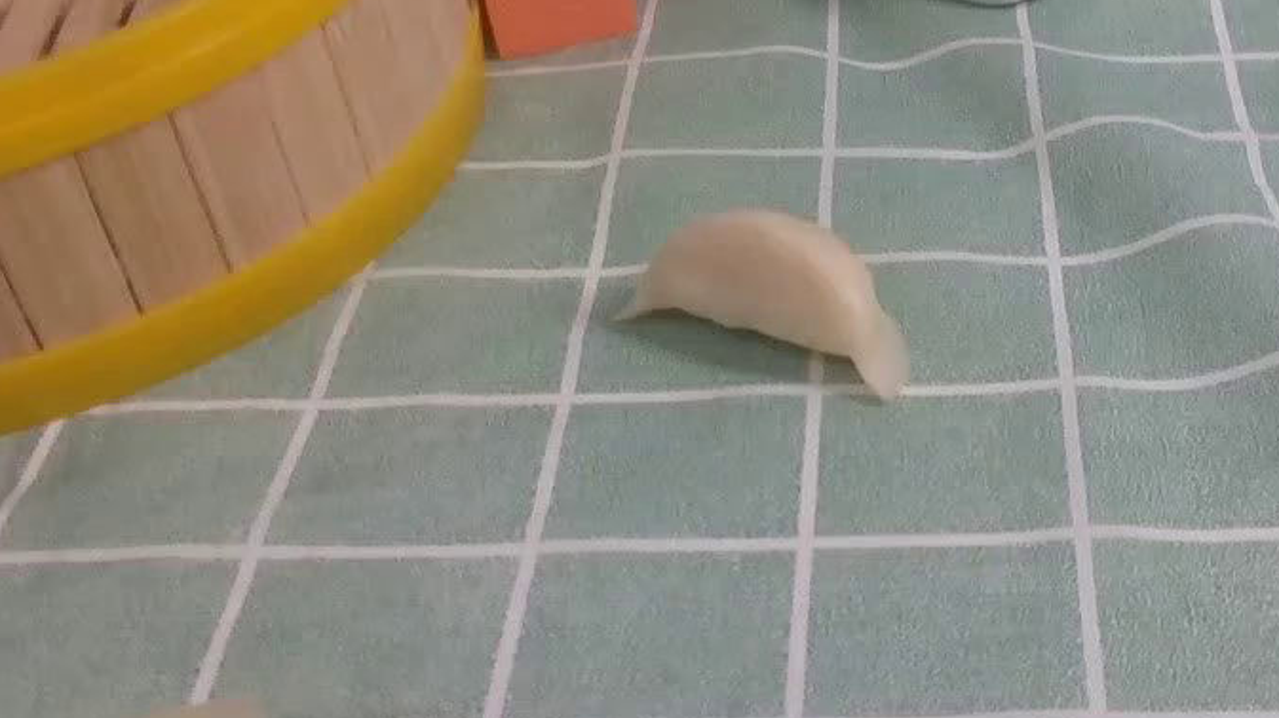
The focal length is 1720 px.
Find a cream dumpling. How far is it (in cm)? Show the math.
Pixel: (772, 285)
Edge pixels: (656, 251), (898, 325)
Size in pixels = √((898 − 656)² + (325 − 251)²) = 253 px
Real size ≈ 4.9 cm
Distance = focal length × real size ÷ size in pixels = 1720 × 4.9 ÷ 253 = 33.3 cm
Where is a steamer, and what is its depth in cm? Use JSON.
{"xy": [73, 202], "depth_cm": 30.6}
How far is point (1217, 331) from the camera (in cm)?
33.3
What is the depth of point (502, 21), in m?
0.41
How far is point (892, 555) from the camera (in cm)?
29.4
